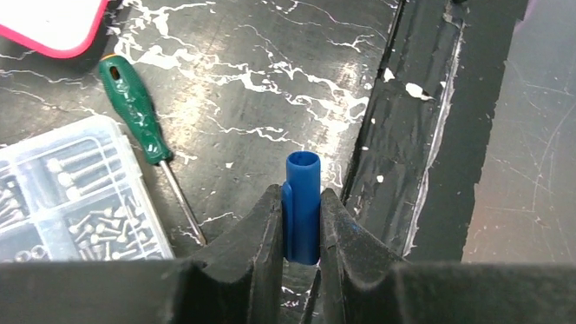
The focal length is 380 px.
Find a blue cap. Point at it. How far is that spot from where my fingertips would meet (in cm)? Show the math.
Where the fingertips would meet: pixel (301, 191), depth ≈ 14.9 cm
Blue cap: pixel (299, 190), depth ≈ 11.7 cm
Ahead = object depth − fingertip depth = 11.7 − 14.9 = -3.2 cm
Right of the fingertips ≈ 0.0 cm
Down from the fingertips ≈ -0.4 cm
Total distance = √(ahead² + right² + down²) = √((-3.2)² + 0.0² + (-0.4)²) = 3.2 cm
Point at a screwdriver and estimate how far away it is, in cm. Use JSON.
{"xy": [126, 90], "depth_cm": 27.5}
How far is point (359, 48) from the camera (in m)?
0.345
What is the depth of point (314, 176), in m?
0.116
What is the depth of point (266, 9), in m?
0.331
